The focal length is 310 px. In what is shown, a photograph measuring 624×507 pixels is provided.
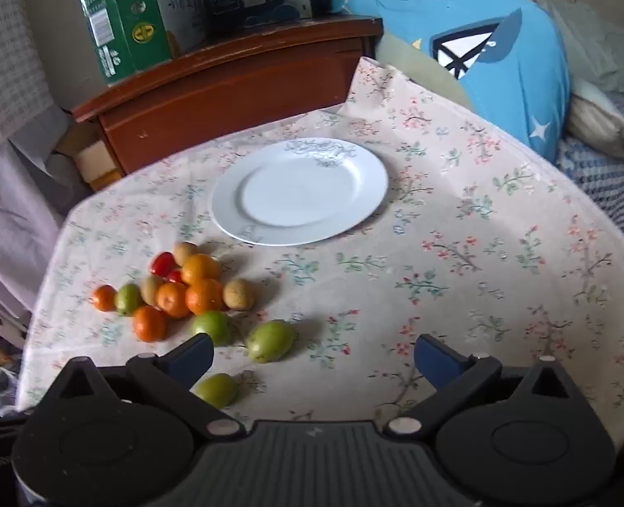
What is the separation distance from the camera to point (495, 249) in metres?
0.256

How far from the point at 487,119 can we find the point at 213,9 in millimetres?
604

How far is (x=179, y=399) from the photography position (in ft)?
0.213

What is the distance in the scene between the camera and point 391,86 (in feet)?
1.316

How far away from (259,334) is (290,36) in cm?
39.6

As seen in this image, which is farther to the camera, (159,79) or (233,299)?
(159,79)

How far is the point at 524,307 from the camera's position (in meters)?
0.209

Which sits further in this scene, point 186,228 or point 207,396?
point 186,228

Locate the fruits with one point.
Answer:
(181, 293)

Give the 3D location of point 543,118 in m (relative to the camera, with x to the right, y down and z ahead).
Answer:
(0.212, -0.127, 0.204)

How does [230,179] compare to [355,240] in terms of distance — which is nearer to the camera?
[355,240]

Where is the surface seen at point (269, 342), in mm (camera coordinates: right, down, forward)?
(-30, 61, 206)

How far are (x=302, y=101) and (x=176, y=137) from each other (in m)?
0.210

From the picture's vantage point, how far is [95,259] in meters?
0.338

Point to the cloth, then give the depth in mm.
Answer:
(463, 276), 243 mm

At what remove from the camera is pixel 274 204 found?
0.340 metres

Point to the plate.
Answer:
[235, 226]

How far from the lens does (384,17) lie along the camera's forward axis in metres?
0.356

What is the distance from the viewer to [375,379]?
7.72 inches

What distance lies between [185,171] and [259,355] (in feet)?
1.111
